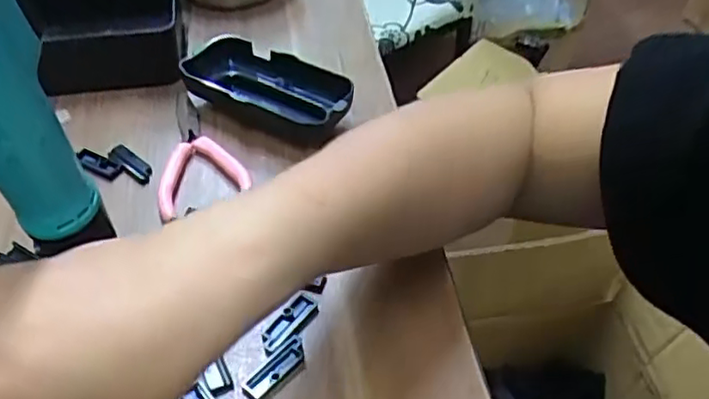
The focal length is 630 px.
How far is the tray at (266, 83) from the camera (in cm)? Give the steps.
Endpoints: (186, 57), (340, 121)
Physical size: about 10.6 cm
Size in pixels = sqrt((340 - 186)^2 + (121 - 57)^2) = 167 px
Depth = focal length * physical size / size in pixels = 630 * 10.6 / 167 = 40.0 cm
